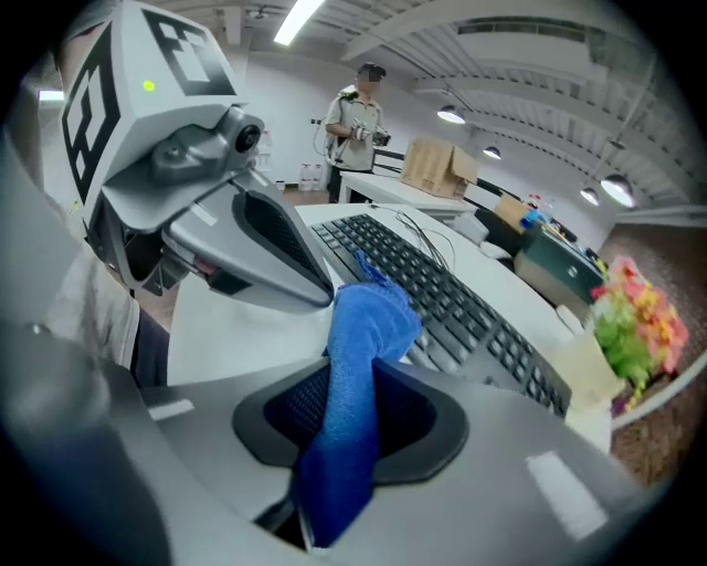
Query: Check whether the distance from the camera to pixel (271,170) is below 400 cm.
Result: yes
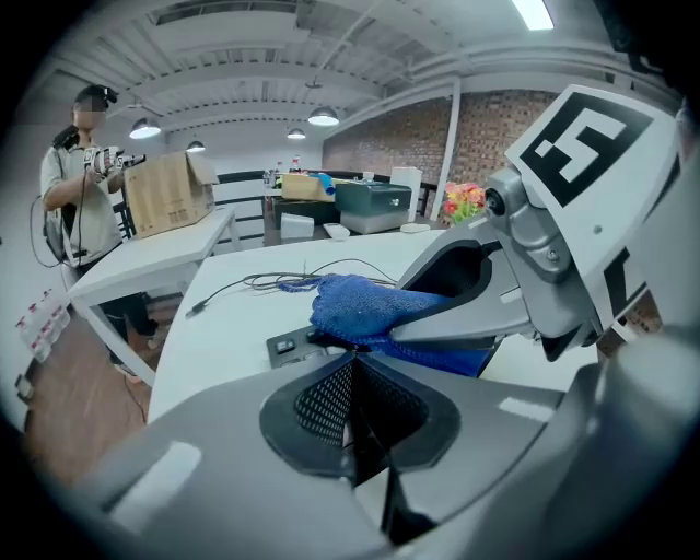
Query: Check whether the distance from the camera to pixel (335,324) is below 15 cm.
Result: yes
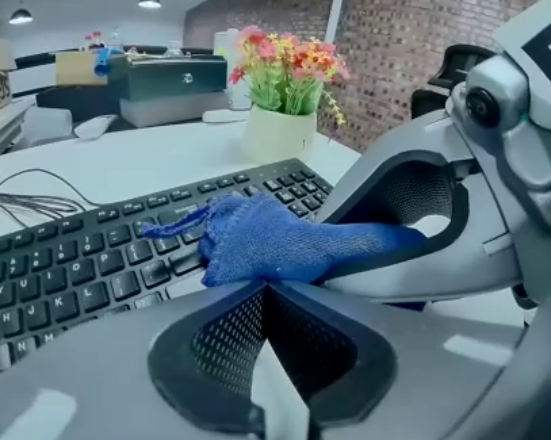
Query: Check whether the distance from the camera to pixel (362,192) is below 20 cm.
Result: yes
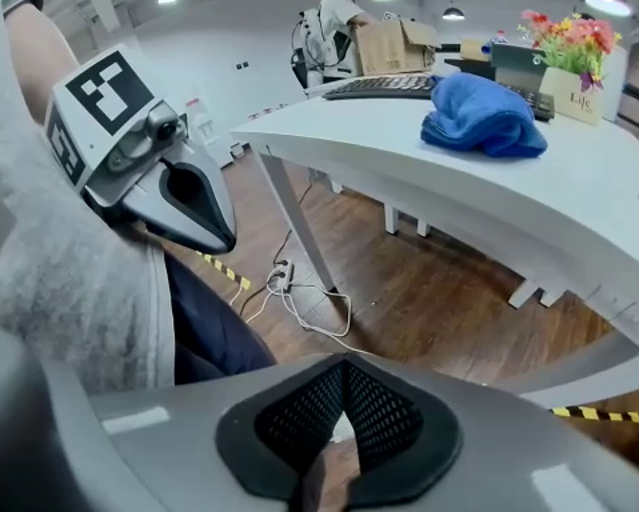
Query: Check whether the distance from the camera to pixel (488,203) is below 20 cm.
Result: yes
